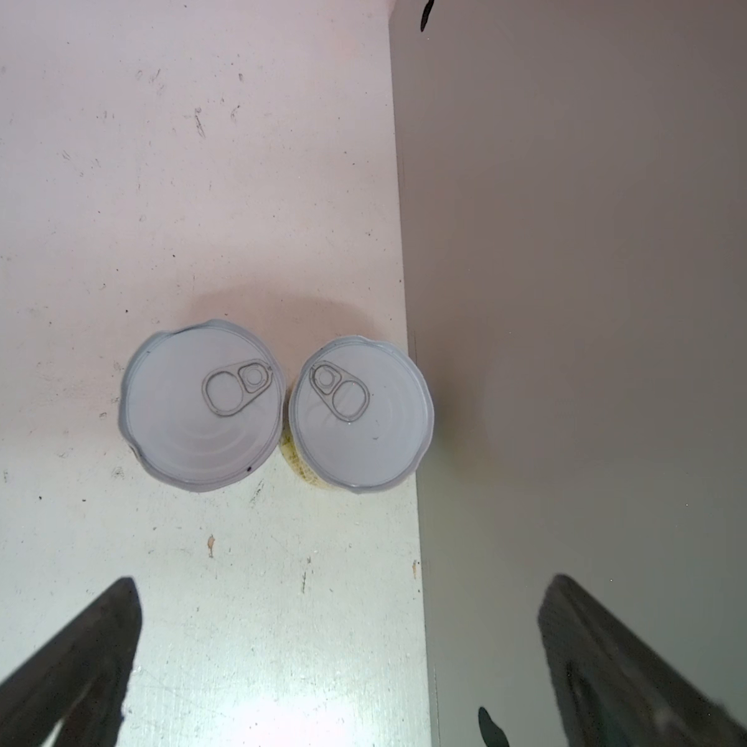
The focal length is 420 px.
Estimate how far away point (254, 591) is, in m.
0.233
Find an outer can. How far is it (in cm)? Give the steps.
Location: (204, 385)
Edge pixels: (119, 427), (284, 387)
Apparent span = √((284 − 119)² + (427 − 387)²) = 170 px
Physical span ≈ 7.4 cm
Depth = focal length × physical span / apparent span = 420 × 7.4 / 170 = 18.3 cm
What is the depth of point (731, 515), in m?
0.102
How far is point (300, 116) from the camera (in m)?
0.314
